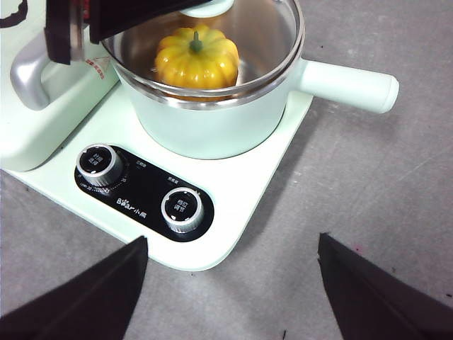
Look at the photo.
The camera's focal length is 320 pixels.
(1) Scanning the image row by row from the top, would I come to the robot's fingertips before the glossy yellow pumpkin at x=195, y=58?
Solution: No.
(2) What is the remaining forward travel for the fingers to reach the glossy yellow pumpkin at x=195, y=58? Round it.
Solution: Close to 19 centimeters.
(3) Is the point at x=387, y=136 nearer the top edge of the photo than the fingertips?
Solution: Yes.
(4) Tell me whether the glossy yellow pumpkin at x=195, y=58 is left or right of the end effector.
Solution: Left!
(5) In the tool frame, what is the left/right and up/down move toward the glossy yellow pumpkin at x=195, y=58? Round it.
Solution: It's 3 centimeters left and 6 centimeters up in the gripper's frame.
